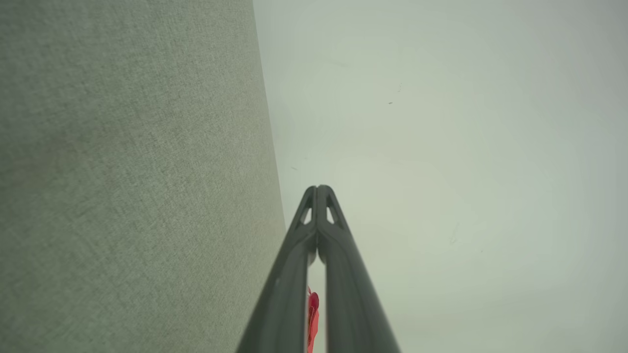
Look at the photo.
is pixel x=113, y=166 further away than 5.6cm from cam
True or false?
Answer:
True.
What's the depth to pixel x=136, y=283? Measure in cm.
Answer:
15.3
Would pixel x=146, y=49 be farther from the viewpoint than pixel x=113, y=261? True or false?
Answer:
True.
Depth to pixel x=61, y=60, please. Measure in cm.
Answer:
10.8
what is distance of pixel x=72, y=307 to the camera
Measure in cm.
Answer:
11.6
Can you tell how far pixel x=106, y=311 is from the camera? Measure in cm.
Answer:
13.3
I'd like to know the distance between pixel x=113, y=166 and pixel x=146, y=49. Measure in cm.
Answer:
8.6
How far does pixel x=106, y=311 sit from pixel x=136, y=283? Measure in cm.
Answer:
2.2
